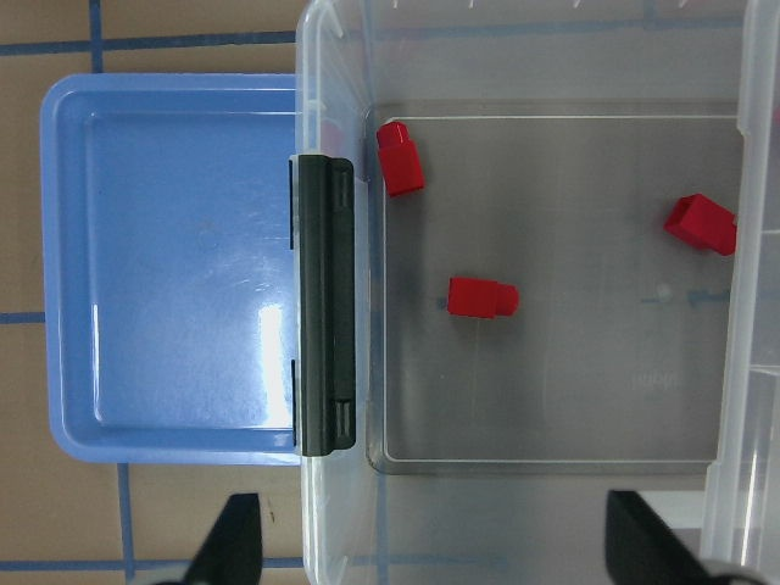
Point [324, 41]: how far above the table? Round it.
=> About 16 cm
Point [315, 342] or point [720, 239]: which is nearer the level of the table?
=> Point [720, 239]
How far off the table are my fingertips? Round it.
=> About 35 cm
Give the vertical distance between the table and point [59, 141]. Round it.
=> About 2 cm
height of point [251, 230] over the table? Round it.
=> About 0 cm
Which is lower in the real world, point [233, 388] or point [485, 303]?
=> Point [233, 388]
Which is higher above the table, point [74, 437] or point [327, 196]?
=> Point [327, 196]
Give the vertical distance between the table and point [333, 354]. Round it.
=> About 17 cm
